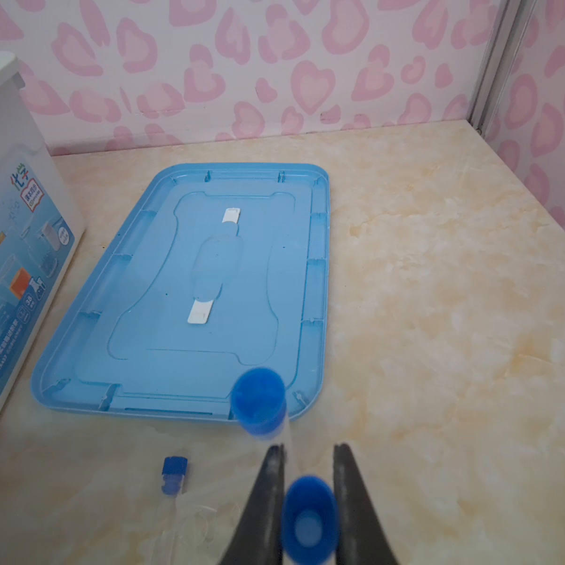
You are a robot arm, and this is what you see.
<question>I'd like to know which is nearer the camera: the blue lid at <200, 302> or the blue cap at <259, 391>. Answer in a sentence.</question>
<answer>Of the two, the blue lid at <200, 302> and the blue cap at <259, 391>, the one nearest the camera is the blue cap.</answer>
<question>Find the true width of the blue lid at <200, 302>. Answer in a sentence.</question>
<answer>In reality, the blue lid at <200, 302> is 24.9 centimetres wide.</answer>
<question>Distance, the blue lid at <200, 302> to the blue cap at <259, 391>? Answer in a sentence.</question>
<answer>The blue lid at <200, 302> and the blue cap at <259, 391> sit about 24.0 centimetres from each other.</answer>
<question>width of the blue cap at <259, 391>? Answer in a sentence.</question>
<answer>Width-wise, the blue cap at <259, 391> comes in at 1.6 centimetres.</answer>
